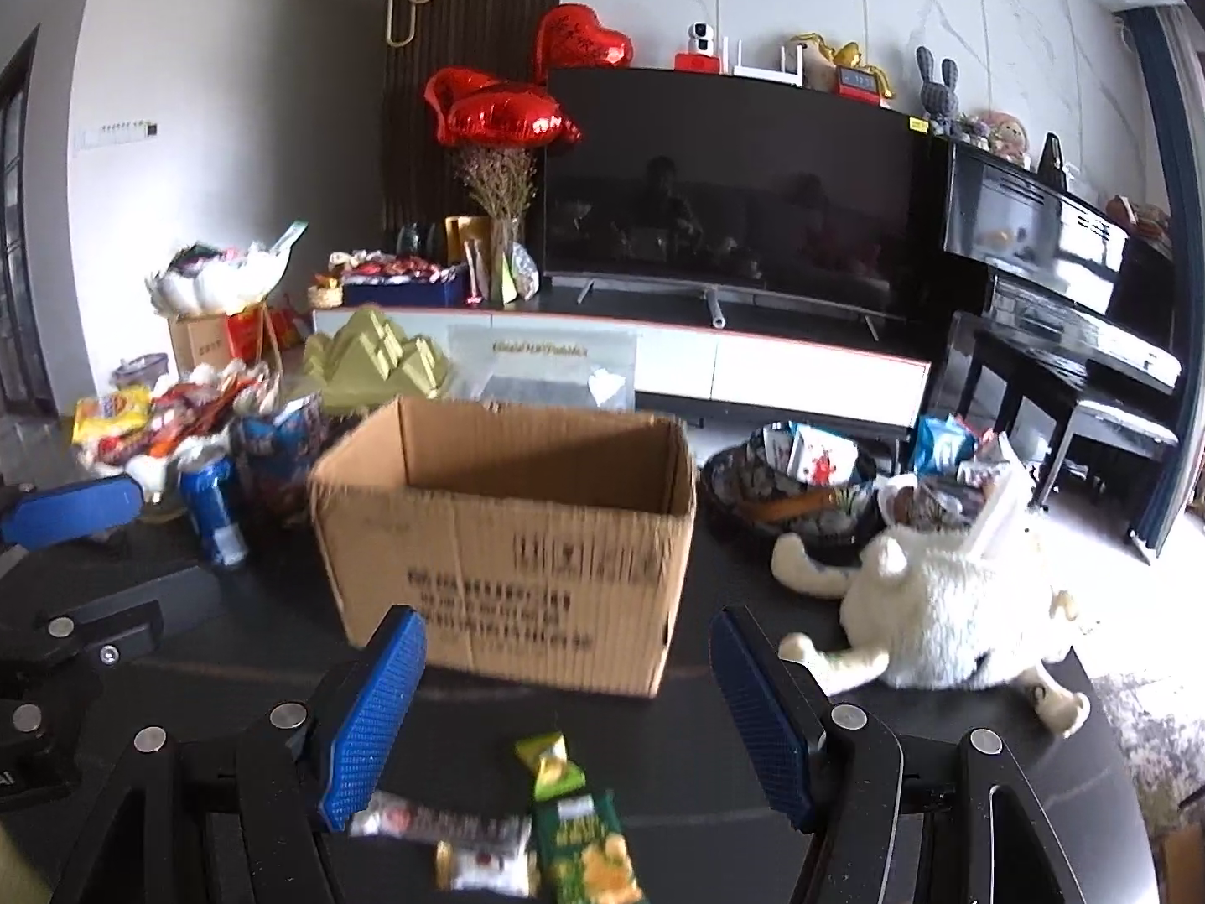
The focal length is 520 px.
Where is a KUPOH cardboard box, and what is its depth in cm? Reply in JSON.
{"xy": [534, 532], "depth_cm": 27.0}
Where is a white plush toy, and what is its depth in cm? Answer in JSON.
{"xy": [930, 615], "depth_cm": 29.0}
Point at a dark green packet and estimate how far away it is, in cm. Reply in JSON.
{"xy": [585, 857], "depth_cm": 22.4}
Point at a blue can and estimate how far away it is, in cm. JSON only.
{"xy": [208, 482], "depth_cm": 37.8}
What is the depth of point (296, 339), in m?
2.42
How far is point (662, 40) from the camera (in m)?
1.20
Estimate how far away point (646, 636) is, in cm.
29.7
